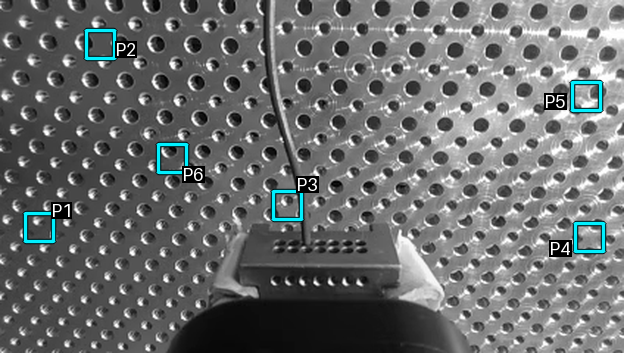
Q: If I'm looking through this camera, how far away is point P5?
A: ~24.3cm
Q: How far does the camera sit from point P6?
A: ~26.6cm
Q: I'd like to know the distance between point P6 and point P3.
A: ~7.5cm
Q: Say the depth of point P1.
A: ~28.8cm
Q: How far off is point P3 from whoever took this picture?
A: ~27.7cm
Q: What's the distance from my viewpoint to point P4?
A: ~27.6cm
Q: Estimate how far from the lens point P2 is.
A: ~24.3cm
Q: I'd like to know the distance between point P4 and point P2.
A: ~30.9cm
